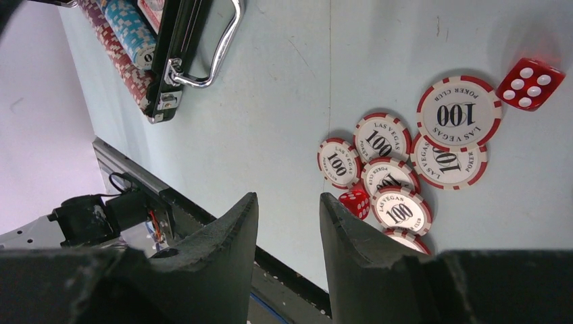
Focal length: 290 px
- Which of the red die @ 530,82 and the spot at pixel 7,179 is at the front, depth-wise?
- the red die @ 530,82
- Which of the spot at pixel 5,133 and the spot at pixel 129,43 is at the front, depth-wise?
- the spot at pixel 129,43
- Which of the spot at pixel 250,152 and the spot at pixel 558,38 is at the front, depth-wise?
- the spot at pixel 558,38
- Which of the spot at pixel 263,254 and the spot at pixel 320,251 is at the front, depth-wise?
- the spot at pixel 320,251
